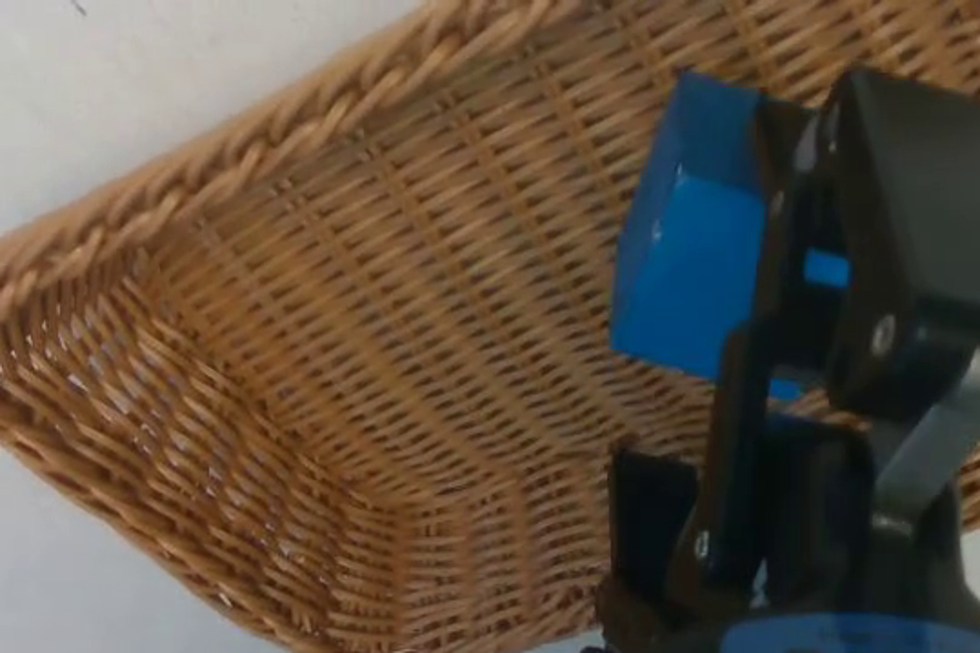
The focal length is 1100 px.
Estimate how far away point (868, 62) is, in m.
0.264
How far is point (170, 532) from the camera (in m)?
0.329
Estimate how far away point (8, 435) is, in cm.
29.6
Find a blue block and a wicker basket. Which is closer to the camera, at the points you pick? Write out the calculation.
Blue block: at (688, 244), depth ≈ 23.8 cm
Wicker basket: at (304, 353), depth ≈ 33.5 cm
Comparison: 23.8 < 33.5
Closer to the camera: blue block
